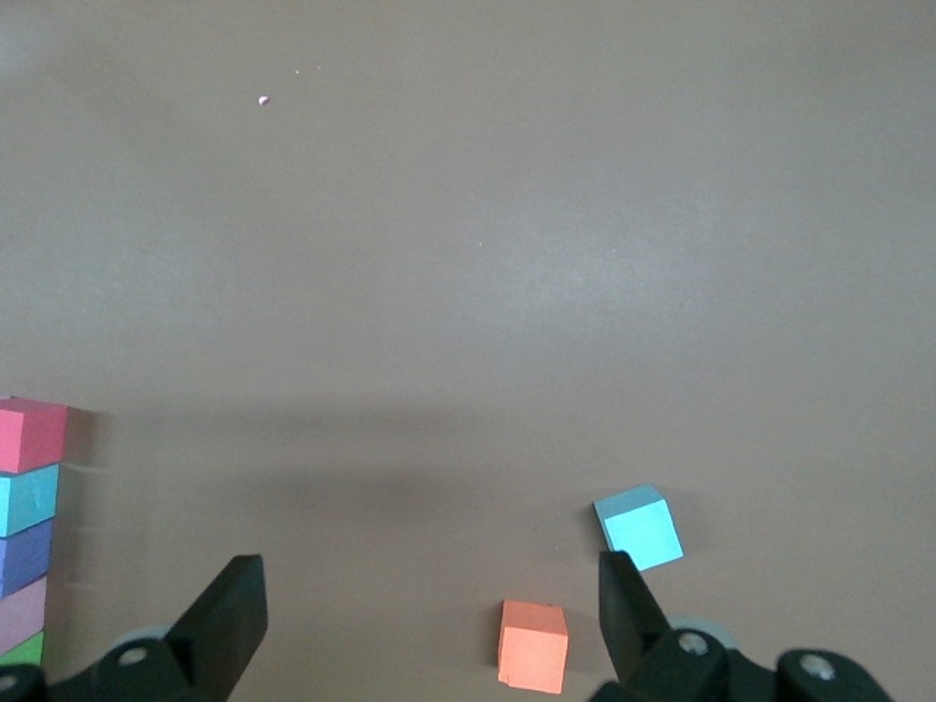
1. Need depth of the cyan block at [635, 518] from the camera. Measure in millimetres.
Somewhere near 535mm.
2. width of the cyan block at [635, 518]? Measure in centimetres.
Approximately 6.3cm.
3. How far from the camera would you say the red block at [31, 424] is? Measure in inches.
That's 22.1in.
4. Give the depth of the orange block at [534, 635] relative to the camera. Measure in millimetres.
547mm.
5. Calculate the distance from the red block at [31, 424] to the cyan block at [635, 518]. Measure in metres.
0.603m
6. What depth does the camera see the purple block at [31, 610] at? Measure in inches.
Roughly 23.6in from the viewpoint.
